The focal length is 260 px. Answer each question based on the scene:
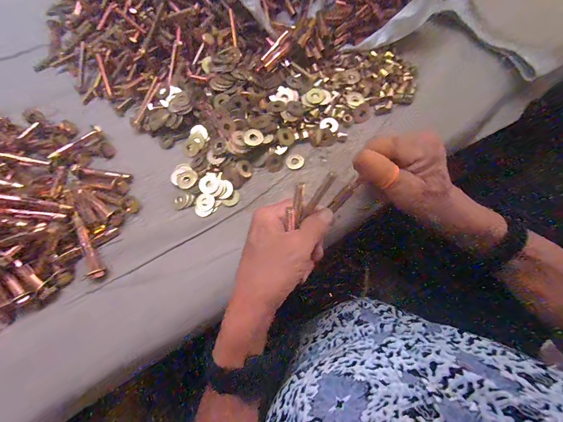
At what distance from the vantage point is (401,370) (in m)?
0.223

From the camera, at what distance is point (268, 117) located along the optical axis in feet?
0.952

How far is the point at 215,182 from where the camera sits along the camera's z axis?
0.939 ft

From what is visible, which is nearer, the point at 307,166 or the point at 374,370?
the point at 374,370

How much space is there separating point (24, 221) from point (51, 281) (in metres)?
0.063

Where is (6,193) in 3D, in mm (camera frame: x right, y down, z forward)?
(-266, -17, 248)

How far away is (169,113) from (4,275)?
0.739 feet

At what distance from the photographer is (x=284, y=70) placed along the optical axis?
1.023ft

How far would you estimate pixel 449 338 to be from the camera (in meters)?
0.256

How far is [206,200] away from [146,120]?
0.130m

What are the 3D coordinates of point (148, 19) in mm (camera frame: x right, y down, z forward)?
(-167, -241, 323)

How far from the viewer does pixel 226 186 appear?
28.7cm

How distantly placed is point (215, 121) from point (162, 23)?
0.145 meters

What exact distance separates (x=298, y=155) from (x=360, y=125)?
0.084m

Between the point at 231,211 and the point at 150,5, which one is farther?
the point at 150,5

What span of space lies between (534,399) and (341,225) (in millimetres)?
201

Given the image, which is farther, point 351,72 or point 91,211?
point 351,72

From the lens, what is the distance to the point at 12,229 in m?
0.242

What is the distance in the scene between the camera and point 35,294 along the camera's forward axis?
24.7cm

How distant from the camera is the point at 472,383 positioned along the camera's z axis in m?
0.193

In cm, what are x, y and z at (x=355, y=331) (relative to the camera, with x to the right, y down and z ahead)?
(8.6, 14.0, 29.9)

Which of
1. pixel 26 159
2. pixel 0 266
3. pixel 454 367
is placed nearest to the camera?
pixel 454 367

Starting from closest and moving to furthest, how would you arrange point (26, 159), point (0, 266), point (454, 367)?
point (454, 367) → point (0, 266) → point (26, 159)
